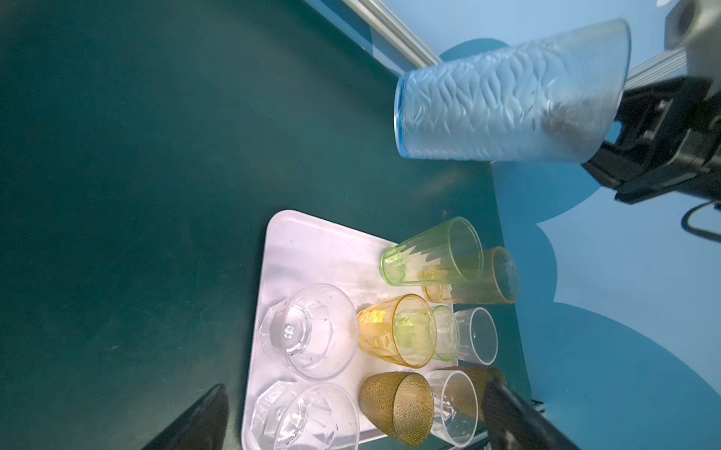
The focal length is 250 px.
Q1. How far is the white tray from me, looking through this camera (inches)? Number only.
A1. 13.2

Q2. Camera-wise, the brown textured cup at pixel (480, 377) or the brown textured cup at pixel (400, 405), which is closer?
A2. brown textured cup at pixel (400, 405)

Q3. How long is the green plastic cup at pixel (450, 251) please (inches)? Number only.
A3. 5.8

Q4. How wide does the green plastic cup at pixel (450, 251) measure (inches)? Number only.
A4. 2.9

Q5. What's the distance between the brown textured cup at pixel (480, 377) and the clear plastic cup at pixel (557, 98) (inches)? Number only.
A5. 14.0

